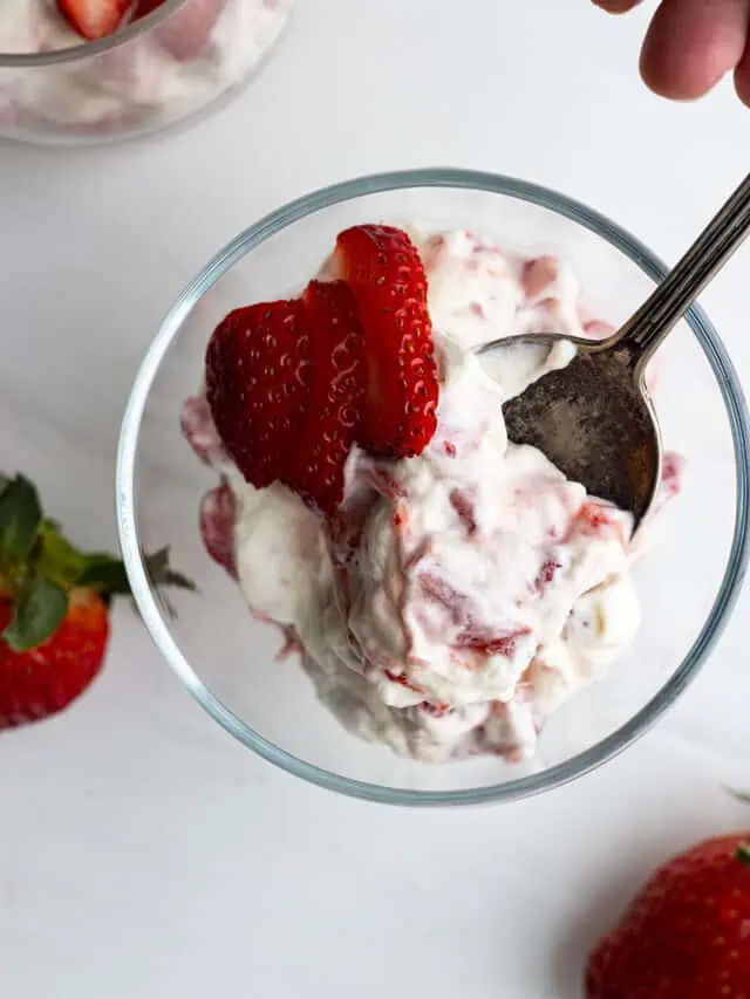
### Grasp planning: width of the strawberry fool dessert seen at (411,492) (cm)? Just the number.
6.9

### What does the green strawberry leaf seen at (59,556) measure across (cm)? Just the number.
0.7

### Which of these two is further from the camera: the strawberry fool dessert seen at (411,492), the green strawberry leaf seen at (59,556)?
green strawberry leaf

